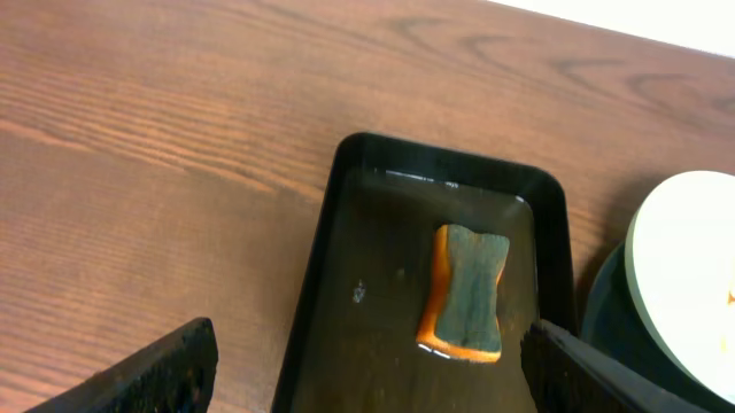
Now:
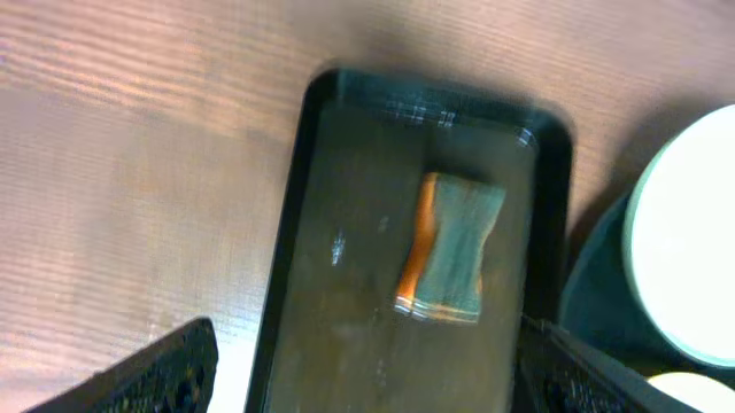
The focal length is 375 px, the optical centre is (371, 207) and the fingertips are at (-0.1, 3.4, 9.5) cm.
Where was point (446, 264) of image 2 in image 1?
[463, 304]
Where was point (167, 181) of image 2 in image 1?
[207, 229]
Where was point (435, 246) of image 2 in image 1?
[452, 286]
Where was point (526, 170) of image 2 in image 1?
[525, 227]
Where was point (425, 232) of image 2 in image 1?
[441, 273]
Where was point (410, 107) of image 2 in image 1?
[421, 173]
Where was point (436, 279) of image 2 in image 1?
[455, 318]
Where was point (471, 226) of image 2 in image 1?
[483, 269]
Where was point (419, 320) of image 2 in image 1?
[442, 359]
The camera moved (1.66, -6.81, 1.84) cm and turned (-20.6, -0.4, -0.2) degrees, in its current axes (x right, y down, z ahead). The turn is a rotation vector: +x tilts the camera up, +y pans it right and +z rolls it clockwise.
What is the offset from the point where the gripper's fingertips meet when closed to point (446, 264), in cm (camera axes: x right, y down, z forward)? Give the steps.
Same point in image 1: (463, 304)
Lens distortion: small
Corrected for the turn = (463, 304) rotated by (20.6, 0.4, 0.2) degrees = (463, 167)
Disparity in y = 167 - 264 = -97 px
Pixels from centre = 167 - 207 = -40 px
Depth = (focal length × move down - pixels from centre × move ahead) / disparity = (375 × (-6.81) - (-40) × 1.84) / (-97) = (-2553.75 - (-73.6)) / (-97) = -2480.15 / (-97) = 25.6 cm
Right of the camera = (x - centre x) × depth / focal length = (446 - 371) × 25.6 / 375 = 5.1 cm
Down from the camera = (y - centre y) × depth / focal length = (264 - 207) × 25.6 / 375 = 3.9 cm
From the fingertips = (right, down, depth) - fingertips = (5.1, 3.9, 25.6) - (-0.1, 3.4, 9.5) = (5.2, 0.5, 16.1) cm
Between the fingers? no
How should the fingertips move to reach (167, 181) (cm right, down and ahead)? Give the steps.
Same point in image 1: (207, 229)
Lens distortion: small
Corrected for the turn = (207, 229) rotated by (20.6, 0.4, 0.2) degrees = (203, 90)
Disparity in y = 90 - 181 = -91 px
Pixels from centre = 90 - 207 = -117 px
Depth = (focal length × move down - pixels from centre × move ahead) / disparity = (375 × (-6.81) - (-117) × 1.84) / (-91) = (-2553.75 - (-215.28)) / (-91) = -2338.47 / (-91) = 25.7 cm
Right of the camera = (x - centre x) × depth / focal length = (167 - 371) × 25.7 / 375 = -14.0 cm
Down from the camera = (y - centre y) × depth / focal length = (181 - 207) × 25.7 / 375 = -1.8 cm
From the fingertips = (right, down, depth) - fingertips = (-14.0, -1.8, 25.7) - (-0.1, 3.4, 9.5) = (-13.9, -5.2, 16.2) cm
Between the fingers? no
